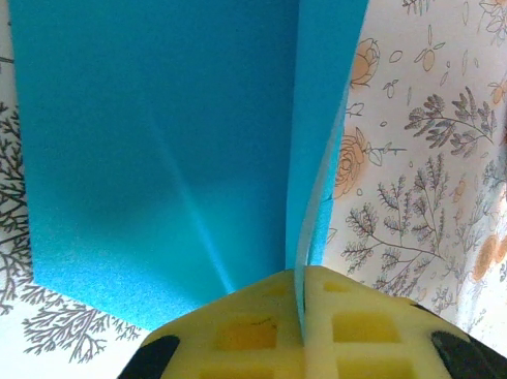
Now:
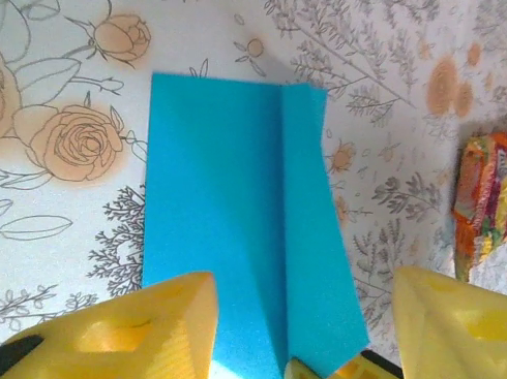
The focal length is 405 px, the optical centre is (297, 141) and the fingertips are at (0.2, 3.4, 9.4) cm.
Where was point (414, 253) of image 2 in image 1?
[458, 198]
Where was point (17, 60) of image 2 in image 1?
out of view
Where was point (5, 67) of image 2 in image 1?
out of view
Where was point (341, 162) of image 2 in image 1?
[359, 72]
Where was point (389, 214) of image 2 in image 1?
[429, 149]
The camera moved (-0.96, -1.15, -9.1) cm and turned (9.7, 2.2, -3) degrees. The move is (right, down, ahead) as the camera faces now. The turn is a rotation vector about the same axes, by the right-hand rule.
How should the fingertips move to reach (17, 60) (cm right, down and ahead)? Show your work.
Same point in image 1: out of view, so can't triangulate
Depth ~ 12.1 cm
Right of the camera ~ -8.5 cm
Down from the camera ~ -2.5 cm
From the fingertips = (right, down, depth) - fingertips = (-8.5, -2.5, 12.1) - (0.2, 3.4, 9.4) = (-8.7, -5.9, 2.7) cm
Between the fingers? no
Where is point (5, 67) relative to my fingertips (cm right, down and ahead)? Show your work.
Same point in image 1: out of view, so can't triangulate
Depth ~ 11.9 cm
Right of the camera = (x - centre x) * depth / focal length = (5 - 297) * 11.9 / 405 = -8.6 cm
Down from the camera = (y - centre y) * depth / focal length = (67 - 141) * 11.9 / 405 = -2.2 cm
From the fingertips = (right, down, depth) - fingertips = (-8.6, -2.2, 11.9) - (0.2, 3.4, 9.4) = (-8.8, -5.6, 2.5) cm
Between the fingers? no
